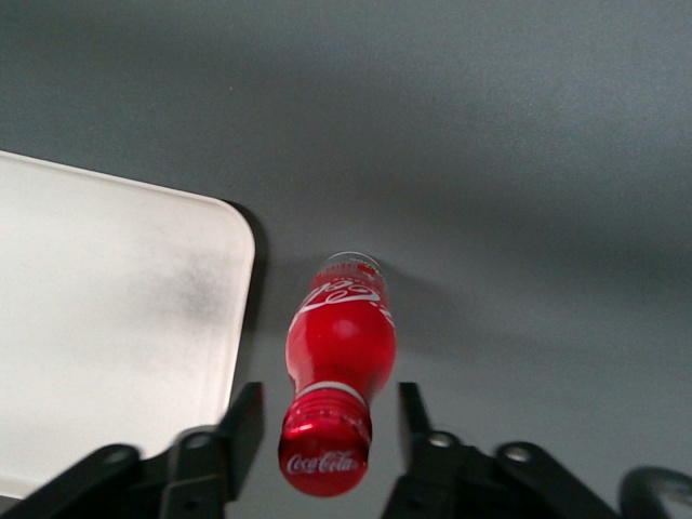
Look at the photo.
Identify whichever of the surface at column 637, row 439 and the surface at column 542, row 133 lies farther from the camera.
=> surface at column 637, row 439
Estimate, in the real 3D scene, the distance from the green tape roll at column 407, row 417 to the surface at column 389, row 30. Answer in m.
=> Can't see any green tape roll.
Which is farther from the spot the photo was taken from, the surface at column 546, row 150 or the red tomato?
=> Red tomato not found.
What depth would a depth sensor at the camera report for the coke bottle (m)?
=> 0.155
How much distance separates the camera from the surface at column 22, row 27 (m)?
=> 0.266
